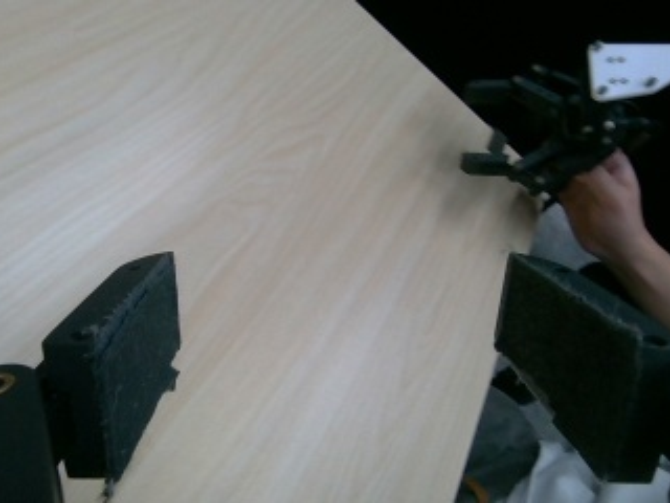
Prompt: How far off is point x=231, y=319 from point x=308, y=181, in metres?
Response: approx. 0.140 metres

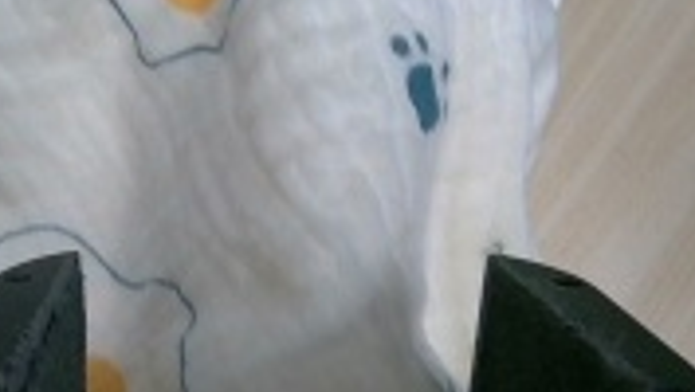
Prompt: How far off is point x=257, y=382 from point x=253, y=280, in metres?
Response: approx. 0.014 metres

